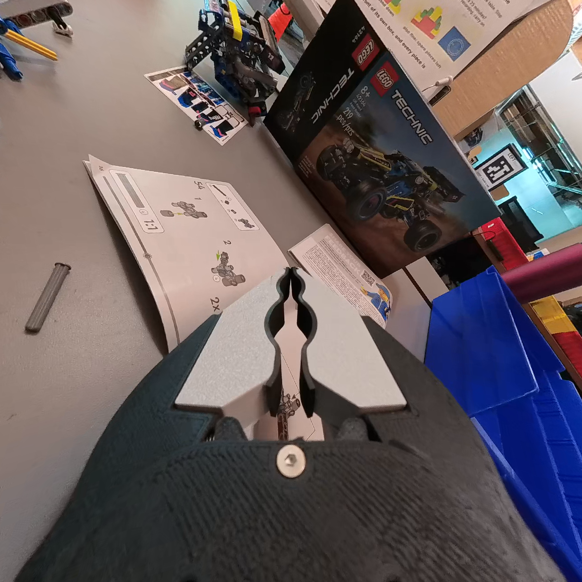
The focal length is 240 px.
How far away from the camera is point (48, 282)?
10.7 cm

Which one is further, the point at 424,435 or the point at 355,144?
the point at 355,144

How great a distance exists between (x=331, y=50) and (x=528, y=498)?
450 millimetres

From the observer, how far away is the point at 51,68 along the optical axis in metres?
0.16

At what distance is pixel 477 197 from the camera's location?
244mm

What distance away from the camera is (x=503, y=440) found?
35.4cm

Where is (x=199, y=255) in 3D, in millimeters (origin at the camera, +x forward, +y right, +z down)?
(148, -56, -22)

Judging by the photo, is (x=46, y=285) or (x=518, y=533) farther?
(x=46, y=285)

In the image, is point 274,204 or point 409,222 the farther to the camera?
point 409,222

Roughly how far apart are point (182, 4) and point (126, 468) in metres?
0.50

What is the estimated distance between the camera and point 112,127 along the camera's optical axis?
0.17 metres

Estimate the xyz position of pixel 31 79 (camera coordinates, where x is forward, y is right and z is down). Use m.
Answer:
(0.145, -0.153, -0.125)

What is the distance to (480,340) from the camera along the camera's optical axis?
10.60 inches

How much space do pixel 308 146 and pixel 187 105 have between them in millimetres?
134

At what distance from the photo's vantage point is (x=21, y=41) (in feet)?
0.46

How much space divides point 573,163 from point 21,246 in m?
7.78

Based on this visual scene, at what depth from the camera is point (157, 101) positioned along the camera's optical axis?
0.21m

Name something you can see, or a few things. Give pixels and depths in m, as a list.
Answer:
- open instruction booklet [188,232]: 0.153 m
- grey axle [47,297]: 0.104 m
